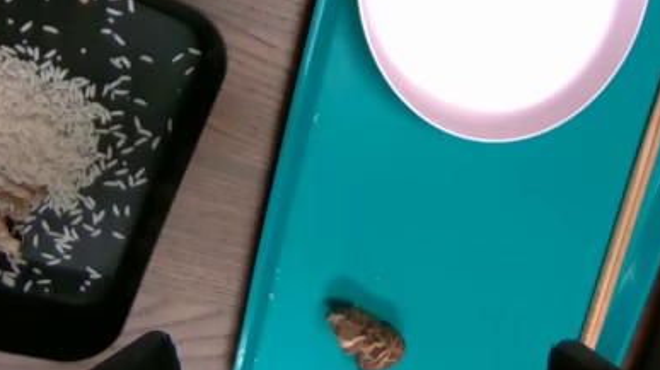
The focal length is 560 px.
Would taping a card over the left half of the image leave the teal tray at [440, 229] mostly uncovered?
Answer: Yes.
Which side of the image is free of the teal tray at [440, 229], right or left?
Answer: Left.
